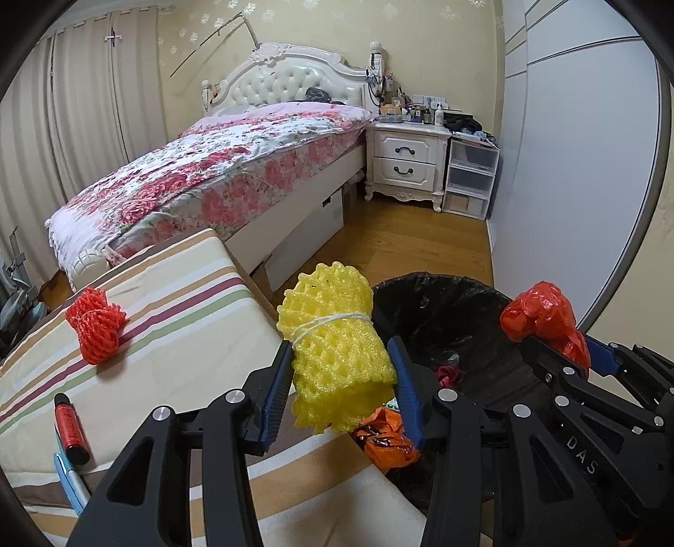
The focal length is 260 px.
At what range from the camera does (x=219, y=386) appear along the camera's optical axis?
5.78 inches

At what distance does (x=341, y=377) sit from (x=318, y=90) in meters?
2.104

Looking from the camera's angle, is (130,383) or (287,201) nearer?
(130,383)

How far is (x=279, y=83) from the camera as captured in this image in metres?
1.665

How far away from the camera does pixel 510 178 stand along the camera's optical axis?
101.6 cm

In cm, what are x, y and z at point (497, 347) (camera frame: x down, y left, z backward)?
(8.7, -20.9, -29.2)

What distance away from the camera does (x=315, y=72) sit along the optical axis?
153.3 centimetres

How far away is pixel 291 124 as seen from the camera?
1.064 meters

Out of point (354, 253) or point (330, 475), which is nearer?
point (330, 475)

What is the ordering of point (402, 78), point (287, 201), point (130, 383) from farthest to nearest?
point (402, 78), point (287, 201), point (130, 383)

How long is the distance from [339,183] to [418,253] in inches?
22.50

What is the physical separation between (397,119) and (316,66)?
854 mm

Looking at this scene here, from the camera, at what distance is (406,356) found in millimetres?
97

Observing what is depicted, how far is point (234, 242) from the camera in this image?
2.421 ft

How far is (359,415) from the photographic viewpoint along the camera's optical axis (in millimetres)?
97

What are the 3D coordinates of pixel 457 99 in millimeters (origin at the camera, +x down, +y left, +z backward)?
(-1339, -851, -1399)

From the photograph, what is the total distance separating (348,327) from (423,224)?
60.56 inches
